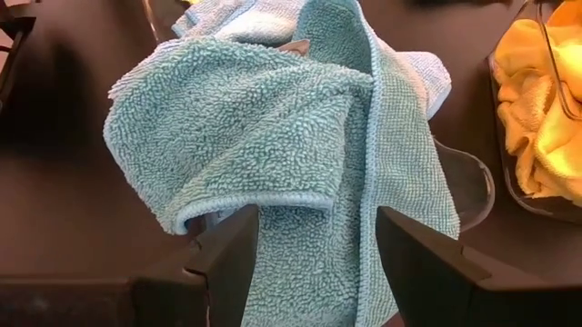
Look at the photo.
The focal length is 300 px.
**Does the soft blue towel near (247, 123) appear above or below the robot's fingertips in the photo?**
Above

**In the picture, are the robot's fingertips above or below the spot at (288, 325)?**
Above

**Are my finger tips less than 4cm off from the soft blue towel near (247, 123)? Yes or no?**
No

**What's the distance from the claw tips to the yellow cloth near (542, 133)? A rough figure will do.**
Around 0.27m

